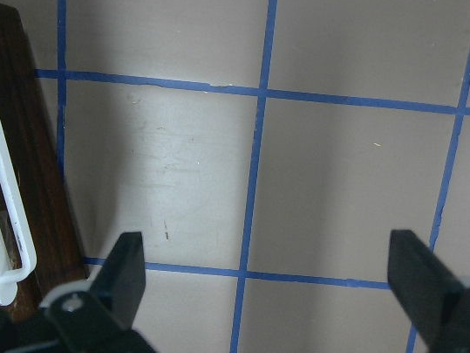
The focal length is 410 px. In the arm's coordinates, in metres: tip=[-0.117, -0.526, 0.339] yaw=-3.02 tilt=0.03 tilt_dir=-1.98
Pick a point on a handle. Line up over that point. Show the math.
Handle: at (3, 279)
Where the gripper would land: (248, 124)
Gap right in the image ≈ -0.212 m
Gap up in the image ≈ -0.106 m
Image right, in the arm's axes = (cos(yaw), sin(yaw)) = (cos(-3.02), sin(-3.02)) = (-0.993, -0.121)
Image up, in the arm's axes = (-sin(yaw), cos(yaw)) = (0.121, -0.993)
Move = gap right × image right + gap up × image up = -0.212 × (-0.993, -0.121) + (-0.106) × (0.121, -0.993) = (0.198, 0.131) m
Goal = tip + move = (-0.117, -0.526) + (0.198, 0.131) = (0.081, -0.395) m
Distance to move = √(0.198² + 0.131²) = 0.237 m
Already lined up (within 0.02 m)? 0.237 ≥ 0.02, so no
